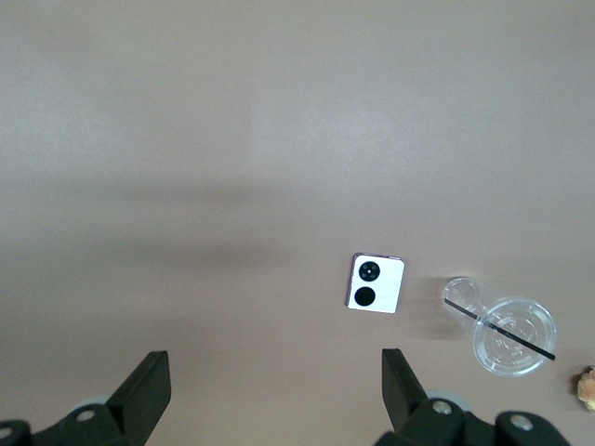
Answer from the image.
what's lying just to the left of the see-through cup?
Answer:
a white rectangular thing with two black circles, like a phone
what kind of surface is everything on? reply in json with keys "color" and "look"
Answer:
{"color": "greyish beige", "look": "plain, smooth and slightly shiny"}
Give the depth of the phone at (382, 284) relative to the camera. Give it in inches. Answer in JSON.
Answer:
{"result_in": 21.2}
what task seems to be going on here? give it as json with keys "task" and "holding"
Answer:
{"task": "probably getting ready to pick something up, but it's not clear which item", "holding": null}
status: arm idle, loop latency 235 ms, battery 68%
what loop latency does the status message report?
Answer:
235 ms
